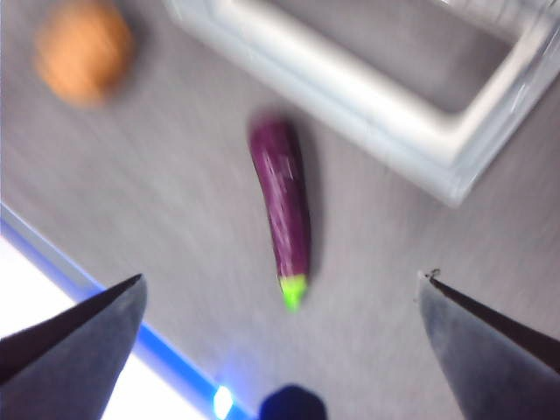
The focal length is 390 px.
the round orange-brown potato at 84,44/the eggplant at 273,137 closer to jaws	the eggplant
